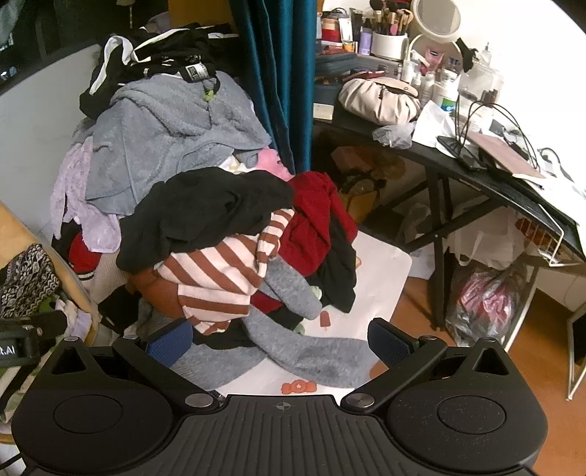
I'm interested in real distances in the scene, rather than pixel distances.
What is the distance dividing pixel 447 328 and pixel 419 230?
1.504ft

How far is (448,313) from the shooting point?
3.236 ft

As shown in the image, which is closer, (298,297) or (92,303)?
(298,297)

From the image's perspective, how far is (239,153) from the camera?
0.562 m

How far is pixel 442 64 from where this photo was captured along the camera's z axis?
27.24 inches

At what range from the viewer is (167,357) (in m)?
0.099

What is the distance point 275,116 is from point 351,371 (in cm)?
60.3

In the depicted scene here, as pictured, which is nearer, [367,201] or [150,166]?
[150,166]

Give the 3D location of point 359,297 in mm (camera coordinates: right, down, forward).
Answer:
(172, 93, 570)

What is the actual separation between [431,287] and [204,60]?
1272 millimetres

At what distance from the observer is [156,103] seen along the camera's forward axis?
1.439 ft

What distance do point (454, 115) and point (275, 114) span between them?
580mm

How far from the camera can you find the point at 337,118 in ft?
2.170

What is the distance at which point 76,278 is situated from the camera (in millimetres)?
498

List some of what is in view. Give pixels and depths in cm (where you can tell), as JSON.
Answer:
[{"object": "cluttered black desk", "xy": [513, 198]}, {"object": "red knit", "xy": [311, 220], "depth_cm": 49.5}, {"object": "white mat", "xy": [381, 271], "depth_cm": 61.4}, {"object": "blue curtain", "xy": [278, 92], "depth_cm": 57.5}, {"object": "striped sweater", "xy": [220, 278], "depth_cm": 36.5}, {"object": "black garment", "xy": [209, 212], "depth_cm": 33.8}]

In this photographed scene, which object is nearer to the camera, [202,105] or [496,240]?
[202,105]

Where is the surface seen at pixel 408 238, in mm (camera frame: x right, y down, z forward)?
(554, -70, 1087)

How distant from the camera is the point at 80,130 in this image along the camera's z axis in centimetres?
54.3
